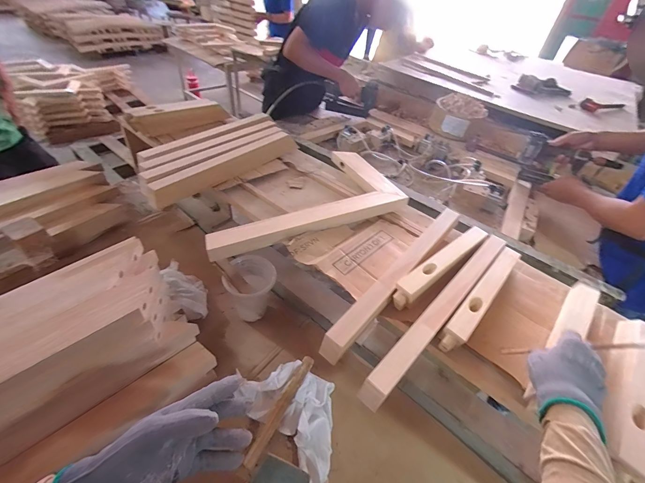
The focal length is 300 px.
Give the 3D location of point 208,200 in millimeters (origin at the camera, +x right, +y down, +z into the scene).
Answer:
(-424, -153, 1123)

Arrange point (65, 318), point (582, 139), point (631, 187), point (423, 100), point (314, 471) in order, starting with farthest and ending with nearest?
1. point (423, 100)
2. point (582, 139)
3. point (631, 187)
4. point (314, 471)
5. point (65, 318)

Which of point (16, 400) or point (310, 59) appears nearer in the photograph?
point (16, 400)

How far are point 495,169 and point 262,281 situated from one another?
1091 millimetres

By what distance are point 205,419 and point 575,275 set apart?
899 mm

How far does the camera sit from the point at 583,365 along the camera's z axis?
0.330 meters

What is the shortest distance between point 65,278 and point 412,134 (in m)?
1.424

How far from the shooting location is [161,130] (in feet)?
3.061

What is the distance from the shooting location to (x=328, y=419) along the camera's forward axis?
0.603 meters

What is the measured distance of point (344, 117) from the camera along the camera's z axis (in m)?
1.534

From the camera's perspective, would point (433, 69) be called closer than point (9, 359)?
No

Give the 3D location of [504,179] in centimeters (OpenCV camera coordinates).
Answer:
(74.1, -25.5, 122.8)

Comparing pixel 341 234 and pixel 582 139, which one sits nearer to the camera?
pixel 341 234

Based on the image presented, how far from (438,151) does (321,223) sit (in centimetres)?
94.0

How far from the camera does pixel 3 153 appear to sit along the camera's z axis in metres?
1.334

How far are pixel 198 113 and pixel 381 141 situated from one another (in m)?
0.765

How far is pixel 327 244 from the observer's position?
604 millimetres

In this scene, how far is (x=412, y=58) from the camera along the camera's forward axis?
196.8cm

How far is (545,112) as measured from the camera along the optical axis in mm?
1538

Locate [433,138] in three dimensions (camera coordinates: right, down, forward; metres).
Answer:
(0.510, -0.474, 1.380)

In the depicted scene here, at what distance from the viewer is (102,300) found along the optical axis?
0.424m

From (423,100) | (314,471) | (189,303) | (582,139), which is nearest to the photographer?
(314,471)

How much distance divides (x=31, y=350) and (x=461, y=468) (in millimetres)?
710
